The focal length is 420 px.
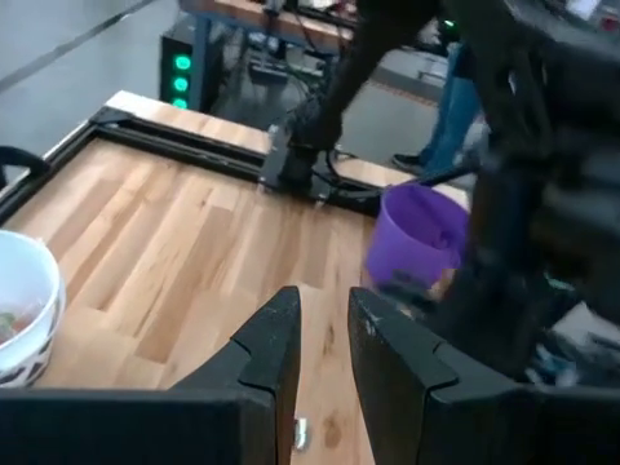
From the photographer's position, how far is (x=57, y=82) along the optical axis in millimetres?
2470

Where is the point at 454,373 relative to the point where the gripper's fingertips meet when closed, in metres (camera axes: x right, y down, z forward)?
(0.017, 0.002, -0.045)

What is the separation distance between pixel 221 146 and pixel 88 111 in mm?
1974

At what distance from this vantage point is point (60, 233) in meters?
0.552

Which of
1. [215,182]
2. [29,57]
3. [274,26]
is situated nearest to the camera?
[215,182]

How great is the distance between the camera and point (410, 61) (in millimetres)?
3860

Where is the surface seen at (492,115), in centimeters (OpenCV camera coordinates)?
(11.0, -7.1, 25.8)

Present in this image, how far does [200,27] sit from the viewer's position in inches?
65.02

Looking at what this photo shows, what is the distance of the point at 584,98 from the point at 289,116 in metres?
0.533

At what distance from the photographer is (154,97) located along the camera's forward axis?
2626mm

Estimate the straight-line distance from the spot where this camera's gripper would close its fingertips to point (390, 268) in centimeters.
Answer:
51.3

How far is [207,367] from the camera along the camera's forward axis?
0.064 metres

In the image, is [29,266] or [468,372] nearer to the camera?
[468,372]

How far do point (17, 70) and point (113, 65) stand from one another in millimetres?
578

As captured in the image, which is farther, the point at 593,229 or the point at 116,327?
the point at 116,327

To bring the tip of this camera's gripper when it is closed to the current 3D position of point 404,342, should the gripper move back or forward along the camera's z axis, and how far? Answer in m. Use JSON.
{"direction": "back", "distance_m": 0.035}

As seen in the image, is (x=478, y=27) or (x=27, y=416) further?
(x=478, y=27)

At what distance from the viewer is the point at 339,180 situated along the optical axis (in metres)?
0.777

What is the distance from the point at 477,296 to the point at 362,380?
0.207m

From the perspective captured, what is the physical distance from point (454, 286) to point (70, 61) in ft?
10.387

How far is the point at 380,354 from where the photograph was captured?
78 mm

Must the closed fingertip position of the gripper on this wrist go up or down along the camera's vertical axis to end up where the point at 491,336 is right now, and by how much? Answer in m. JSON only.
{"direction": "down", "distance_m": 0.043}

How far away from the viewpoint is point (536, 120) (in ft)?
0.760

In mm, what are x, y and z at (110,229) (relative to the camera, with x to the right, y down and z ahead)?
(-285, -5, 582)

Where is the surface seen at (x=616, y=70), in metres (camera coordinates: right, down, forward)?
(0.163, -0.086, 0.229)

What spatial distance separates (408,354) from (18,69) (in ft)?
10.399

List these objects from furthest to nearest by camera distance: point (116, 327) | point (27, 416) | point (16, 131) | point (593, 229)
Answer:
point (16, 131), point (116, 327), point (593, 229), point (27, 416)
